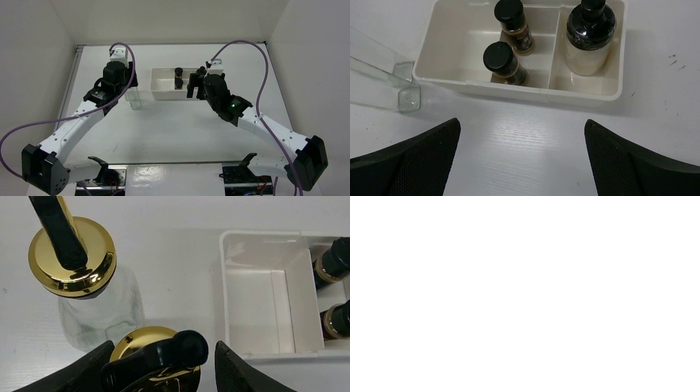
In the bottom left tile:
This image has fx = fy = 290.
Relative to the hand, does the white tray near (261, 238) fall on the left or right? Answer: right
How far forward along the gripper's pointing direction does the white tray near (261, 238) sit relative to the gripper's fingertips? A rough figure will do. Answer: 0.20 m
